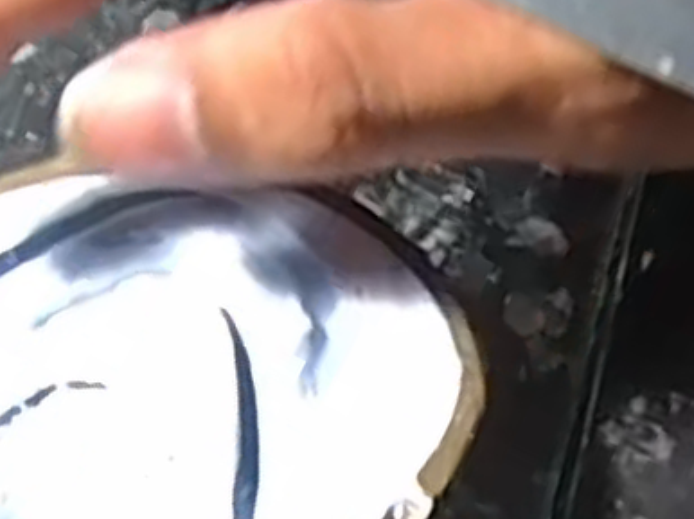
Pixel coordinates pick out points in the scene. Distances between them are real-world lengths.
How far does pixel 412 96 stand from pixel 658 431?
0.084 m

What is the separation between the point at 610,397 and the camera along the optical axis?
0.645 ft

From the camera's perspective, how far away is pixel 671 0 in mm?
140

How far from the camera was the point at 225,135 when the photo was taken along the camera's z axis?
0.142 meters

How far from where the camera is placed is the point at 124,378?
168 mm

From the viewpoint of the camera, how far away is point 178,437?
16.4cm

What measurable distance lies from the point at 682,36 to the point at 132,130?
6.5 centimetres

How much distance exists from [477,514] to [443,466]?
0.094ft

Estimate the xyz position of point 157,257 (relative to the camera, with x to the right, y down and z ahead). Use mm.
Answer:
(-27, 0, 174)

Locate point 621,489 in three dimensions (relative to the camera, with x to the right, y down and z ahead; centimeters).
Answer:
(4.3, 3.6, 18.7)

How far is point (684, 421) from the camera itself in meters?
0.193

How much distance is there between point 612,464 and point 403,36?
0.277 ft

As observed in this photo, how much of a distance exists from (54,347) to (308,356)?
3.6 centimetres

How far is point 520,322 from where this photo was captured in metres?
0.203

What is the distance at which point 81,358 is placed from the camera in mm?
171

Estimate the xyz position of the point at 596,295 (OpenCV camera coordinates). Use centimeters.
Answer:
(4.3, 0.6, 20.7)

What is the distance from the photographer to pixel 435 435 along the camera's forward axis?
6.29 inches
